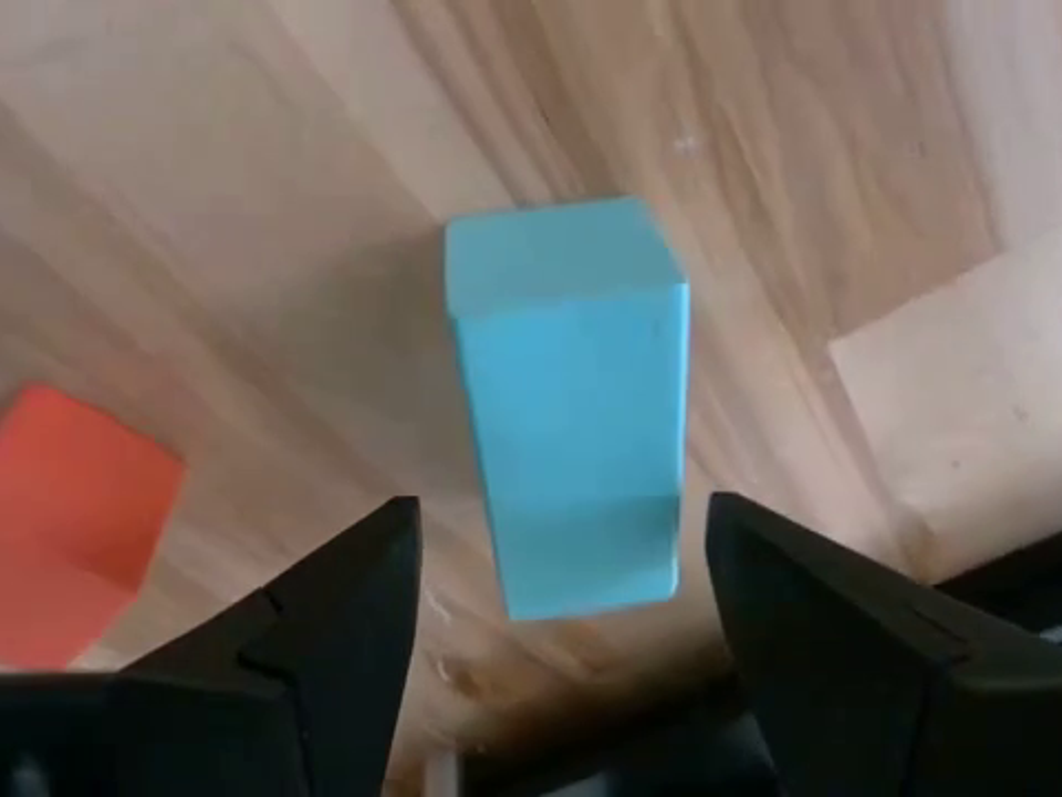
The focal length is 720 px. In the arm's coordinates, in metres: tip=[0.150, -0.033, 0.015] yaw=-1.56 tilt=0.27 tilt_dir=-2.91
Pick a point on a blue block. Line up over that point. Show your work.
Blue block: pixel (567, 404)
Spot straight below the gripper: (574, 517)
Offset right in the image ≈ -0.003 m
Offset up in the image ≈ 0.021 m
Image right, in the arm's axes = (cos(yaw), sin(yaw)) = (cos(-1.56), sin(-1.56)) = (0.011, -1.000)
Image up, in the arm's axes = (-sin(yaw), cos(yaw)) = (1.000, 0.011)
Move = offset right × image right + offset up × image up = -0.003 × (0.011, -1.000) + 0.021 × (1.000, 0.011) = (0.021, 0.003) m
New position = tip + move = (0.150, -0.033) + (0.021, 0.003) = (0.171, -0.030) m
Length of the move = √(0.021² + 0.003²) = 0.021 m
Lined up before the move (within 0.02 m)? 0.021 ≥ 0.02, so no
